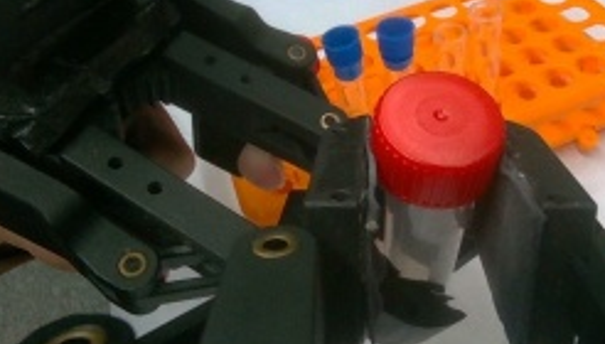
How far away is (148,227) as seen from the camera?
0.14 metres

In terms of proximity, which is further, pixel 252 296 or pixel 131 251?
pixel 131 251

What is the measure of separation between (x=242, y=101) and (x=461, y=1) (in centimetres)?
23.9

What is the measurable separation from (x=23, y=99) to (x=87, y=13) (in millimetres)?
31

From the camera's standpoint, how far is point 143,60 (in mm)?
155

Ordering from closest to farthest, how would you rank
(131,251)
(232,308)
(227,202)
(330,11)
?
(232,308) → (131,251) → (227,202) → (330,11)

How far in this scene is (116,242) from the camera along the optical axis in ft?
0.42

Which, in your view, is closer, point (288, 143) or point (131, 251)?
point (131, 251)

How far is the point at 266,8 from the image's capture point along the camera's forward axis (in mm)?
462

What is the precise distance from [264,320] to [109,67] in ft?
0.35

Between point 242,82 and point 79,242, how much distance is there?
0.06 meters

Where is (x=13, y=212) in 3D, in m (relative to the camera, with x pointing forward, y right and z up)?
(0.131, -0.065, -0.009)

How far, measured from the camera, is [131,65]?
15.1 cm

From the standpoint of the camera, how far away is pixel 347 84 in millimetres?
232

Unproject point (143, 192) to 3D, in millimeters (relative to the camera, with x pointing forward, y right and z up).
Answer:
(132, -37, -5)

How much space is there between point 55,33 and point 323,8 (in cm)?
33.2

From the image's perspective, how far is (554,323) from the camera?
7.6cm

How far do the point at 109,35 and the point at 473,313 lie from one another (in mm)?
197

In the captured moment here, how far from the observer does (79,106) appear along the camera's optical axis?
139mm

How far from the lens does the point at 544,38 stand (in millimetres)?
293

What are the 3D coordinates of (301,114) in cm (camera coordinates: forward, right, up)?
(15.0, 0.0, 1.6)

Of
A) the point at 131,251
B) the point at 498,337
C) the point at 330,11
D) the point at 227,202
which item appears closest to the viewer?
the point at 131,251

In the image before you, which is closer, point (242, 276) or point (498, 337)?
point (242, 276)
